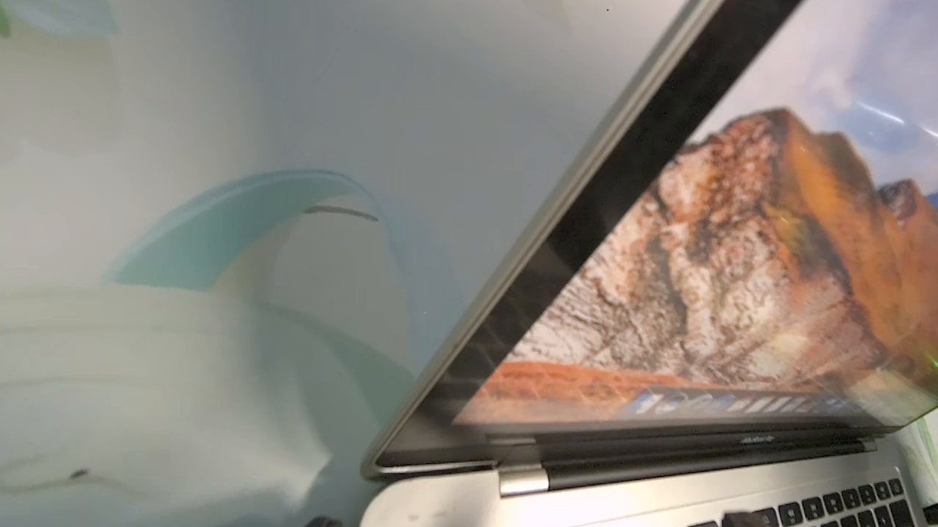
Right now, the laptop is 2 inches from the gripper tips.
